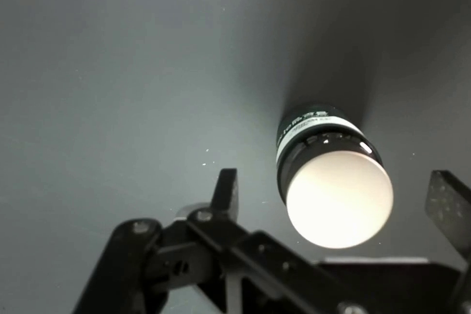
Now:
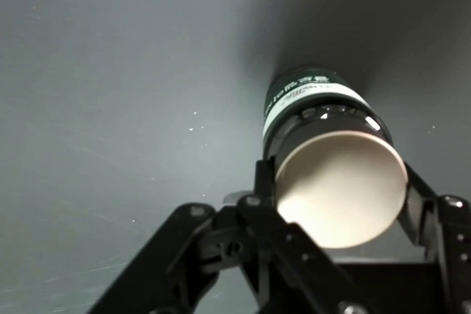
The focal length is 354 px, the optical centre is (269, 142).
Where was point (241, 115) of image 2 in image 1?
[252, 148]
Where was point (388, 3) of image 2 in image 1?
[372, 50]
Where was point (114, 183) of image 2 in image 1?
[141, 213]
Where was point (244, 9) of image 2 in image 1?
[252, 60]
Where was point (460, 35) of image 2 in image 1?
[436, 73]
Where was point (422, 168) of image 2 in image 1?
[415, 190]
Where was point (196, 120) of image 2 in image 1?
[213, 154]
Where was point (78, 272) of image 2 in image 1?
hidden
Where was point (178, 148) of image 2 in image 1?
[197, 179]
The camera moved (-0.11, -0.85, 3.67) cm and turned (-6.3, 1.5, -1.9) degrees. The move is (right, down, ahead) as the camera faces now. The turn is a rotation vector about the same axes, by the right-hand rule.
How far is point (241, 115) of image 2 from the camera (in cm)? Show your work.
In image 1: (252, 148)
Lens distortion: small
Corrected for the turn = (252, 148) rotated by (6.3, -1.5, 1.9) degrees = (243, 108)
Disparity in y = 108 - 115 = -7 px, too small to triangulate
Estimated depth ≈ 25.4 cm
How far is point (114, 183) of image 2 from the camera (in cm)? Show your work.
In image 1: (141, 213)
Lens distortion: small
Corrected for the turn = (141, 213) rotated by (6.3, -1.5, 1.9) degrees = (131, 169)
Disparity in x = 131 - 114 = 17 px
Pixels from centre = 131 - 269 = -138 px
Depth = (focal length × move right - pixels from centre × move ahead) / disparity = (354 × (-0.11) - (-138) × 3.67) / 17 = (-38.94 - (-506.46)) / 17 = 467.52 / 17 = 27.5 cm
